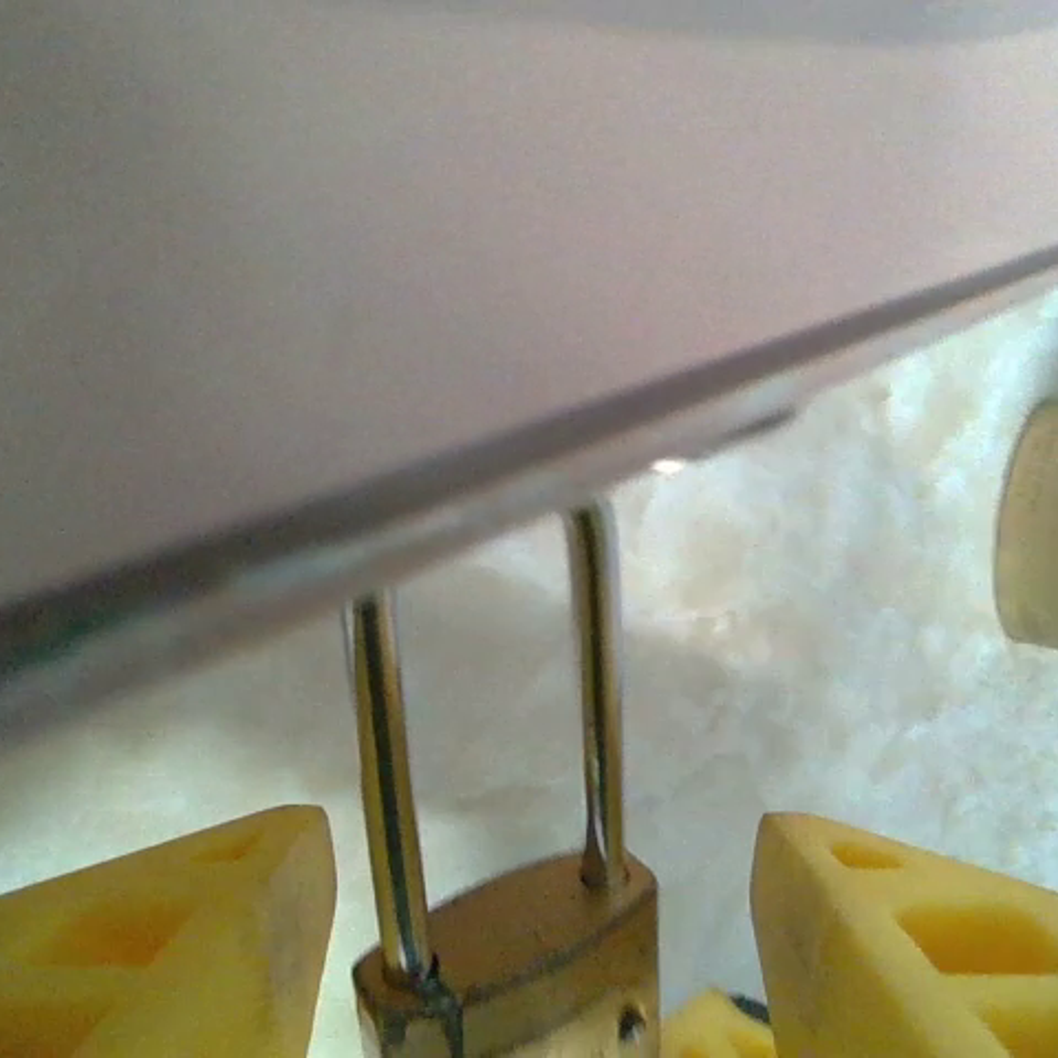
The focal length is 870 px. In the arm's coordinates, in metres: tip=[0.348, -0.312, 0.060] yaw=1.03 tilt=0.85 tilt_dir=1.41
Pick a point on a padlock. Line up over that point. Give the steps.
Padlock: pixel (510, 964)
Spot straight below the gripper: (316, 736)
Gap right in the picture ≈ -0.010 m (measured in the arm's xy plane; from this camera angle, the point appears right of the landing spot)
Gap up in the picture ≈ -0.005 m
Picture right, in the arm's axes = (cos(yaw), sin(yaw)) = (cos(1.03), sin(1.03)) = (0.515, 0.857)
Picture up, in the arm's axes = (-sin(yaw), cos(yaw)) = (-0.857, 0.515)
Move = gap right · picture right + gap up · picture up = -0.010 · (0.515, 0.857) + (-0.005) · (-0.857, 0.515) = (-0.001, -0.011) m
Goal = tip + move = (0.348, -0.312) + (-0.001, -0.011) = (0.347, -0.323) m
Length of the move = √((-0.001)² + (-0.011)²) = 0.011 m
Lined up already (within 0.02 m)? 0.011 < 0.02, so yes
